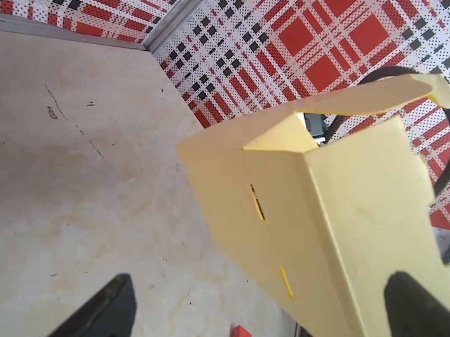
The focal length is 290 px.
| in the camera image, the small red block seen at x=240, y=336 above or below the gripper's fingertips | below |
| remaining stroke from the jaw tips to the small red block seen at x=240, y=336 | 196 millimeters |
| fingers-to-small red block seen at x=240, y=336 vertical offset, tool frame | 386 millimeters down |
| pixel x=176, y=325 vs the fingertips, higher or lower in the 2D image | lower |
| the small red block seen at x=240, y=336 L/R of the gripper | left |
